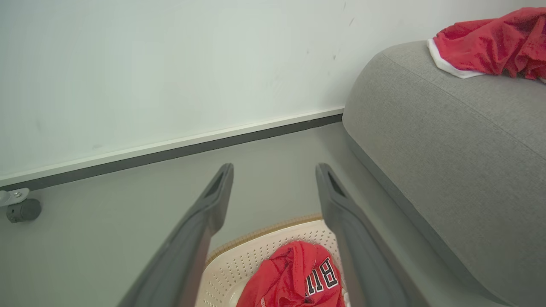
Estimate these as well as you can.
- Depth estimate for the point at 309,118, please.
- ~0.707 m
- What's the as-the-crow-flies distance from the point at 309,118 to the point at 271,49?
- ~0.264 m
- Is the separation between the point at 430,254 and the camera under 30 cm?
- No
